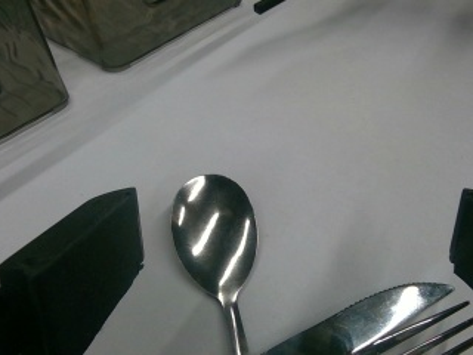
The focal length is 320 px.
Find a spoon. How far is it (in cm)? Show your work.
Pixel: (215, 228)
Edges: (184, 264), (252, 264)
Apparent size = 252 - 184 = 68 px
True size ~ 2.7 cm
Distance from the camera = focal length * true size / apparent size = 320 * 2.7 / 68 = 12.7 cm
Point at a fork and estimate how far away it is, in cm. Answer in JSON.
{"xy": [398, 336], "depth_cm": 12.0}
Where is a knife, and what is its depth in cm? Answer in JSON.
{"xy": [345, 335], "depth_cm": 11.7}
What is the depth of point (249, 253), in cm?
13.3
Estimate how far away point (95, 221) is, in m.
0.071
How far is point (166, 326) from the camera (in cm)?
11.6
